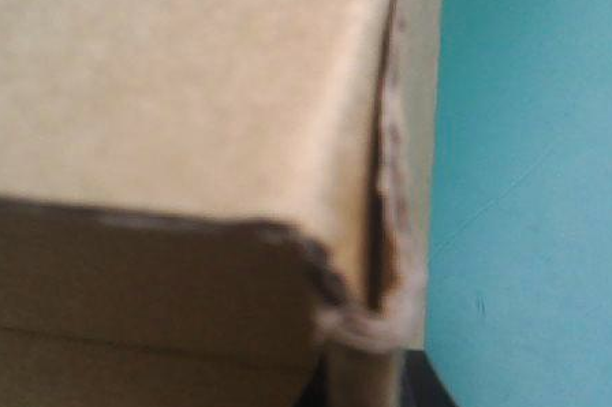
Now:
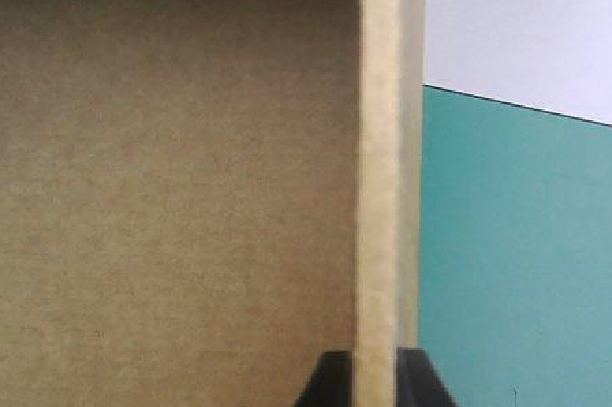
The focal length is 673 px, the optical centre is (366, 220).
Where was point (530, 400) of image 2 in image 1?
out of view
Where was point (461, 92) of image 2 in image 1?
out of view
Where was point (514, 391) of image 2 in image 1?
out of view
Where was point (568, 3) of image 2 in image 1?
out of view
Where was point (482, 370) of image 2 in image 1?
out of view
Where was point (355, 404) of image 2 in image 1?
moved
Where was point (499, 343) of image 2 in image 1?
out of view
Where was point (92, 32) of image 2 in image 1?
out of view
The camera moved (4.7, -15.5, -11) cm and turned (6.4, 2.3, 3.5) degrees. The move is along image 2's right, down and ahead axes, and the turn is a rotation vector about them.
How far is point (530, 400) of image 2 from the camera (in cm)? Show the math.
In image 1: out of view, so can't triangulate
Depth ≈ 41.0 cm
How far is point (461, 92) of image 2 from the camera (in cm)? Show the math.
In image 1: out of view, so can't triangulate
Depth ≈ 53.2 cm
